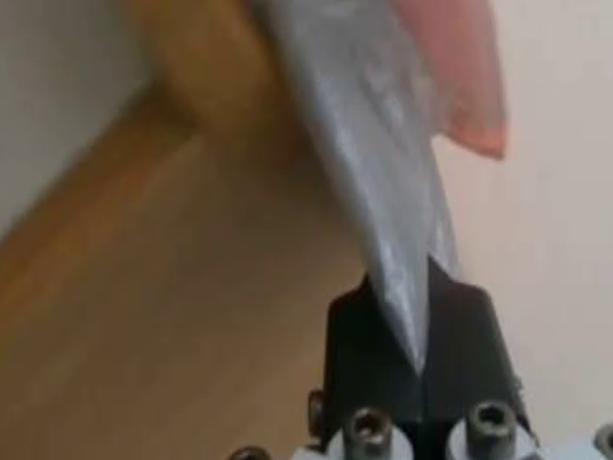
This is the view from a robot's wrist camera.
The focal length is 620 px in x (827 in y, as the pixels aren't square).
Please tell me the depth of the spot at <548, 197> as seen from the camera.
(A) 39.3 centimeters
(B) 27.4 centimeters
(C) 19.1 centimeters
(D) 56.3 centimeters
A
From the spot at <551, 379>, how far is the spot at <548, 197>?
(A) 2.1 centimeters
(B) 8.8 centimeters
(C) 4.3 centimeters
B
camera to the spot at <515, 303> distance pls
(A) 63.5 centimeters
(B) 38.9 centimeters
B
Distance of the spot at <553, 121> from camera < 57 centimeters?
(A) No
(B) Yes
B
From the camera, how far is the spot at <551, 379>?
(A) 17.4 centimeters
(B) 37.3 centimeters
B
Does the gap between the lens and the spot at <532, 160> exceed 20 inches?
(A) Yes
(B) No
B
